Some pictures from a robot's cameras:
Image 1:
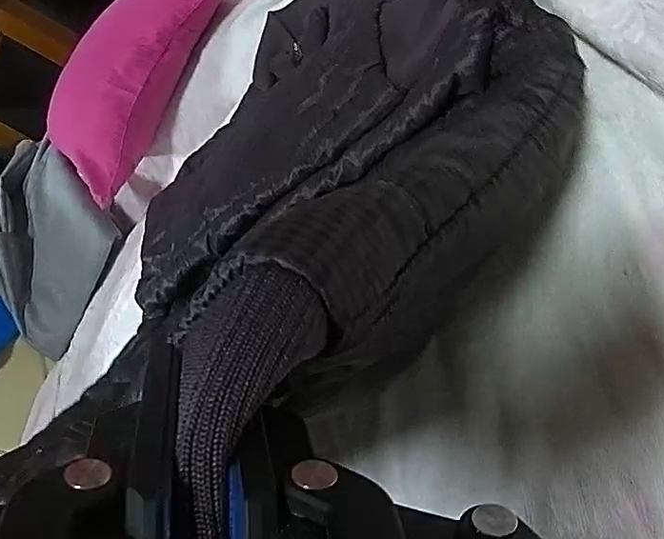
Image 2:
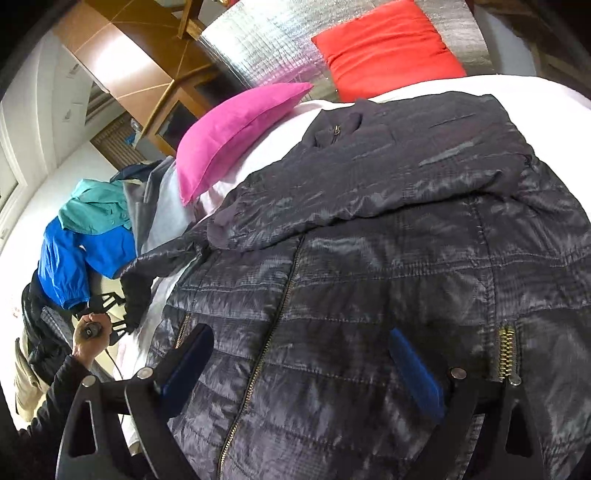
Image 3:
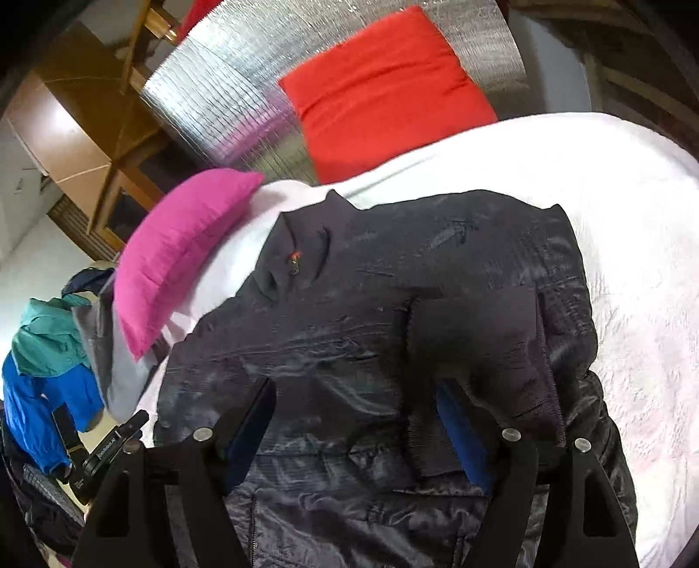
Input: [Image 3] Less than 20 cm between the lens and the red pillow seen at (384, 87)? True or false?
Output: false
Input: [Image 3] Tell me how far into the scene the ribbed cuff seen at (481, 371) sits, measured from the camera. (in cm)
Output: 11.3
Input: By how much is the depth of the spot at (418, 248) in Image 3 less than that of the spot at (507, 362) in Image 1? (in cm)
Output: 8.3
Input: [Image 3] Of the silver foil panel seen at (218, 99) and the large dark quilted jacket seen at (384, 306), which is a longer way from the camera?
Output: silver foil panel
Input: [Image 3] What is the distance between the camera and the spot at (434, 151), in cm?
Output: 33.3
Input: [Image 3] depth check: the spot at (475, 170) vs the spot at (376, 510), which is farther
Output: spot at (475, 170)
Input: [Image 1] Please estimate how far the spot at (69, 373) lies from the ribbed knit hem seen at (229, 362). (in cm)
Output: 84.7
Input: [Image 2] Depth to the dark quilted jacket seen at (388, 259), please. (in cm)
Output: 14.5
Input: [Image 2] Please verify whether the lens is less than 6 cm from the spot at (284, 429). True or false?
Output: false
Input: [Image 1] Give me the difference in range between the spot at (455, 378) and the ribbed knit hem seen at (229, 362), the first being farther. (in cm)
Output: 19.3
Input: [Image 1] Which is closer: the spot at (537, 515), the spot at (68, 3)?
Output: spot at (537, 515)
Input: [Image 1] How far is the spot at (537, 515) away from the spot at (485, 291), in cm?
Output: 12.5
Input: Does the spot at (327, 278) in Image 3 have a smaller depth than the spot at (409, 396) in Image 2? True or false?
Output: false
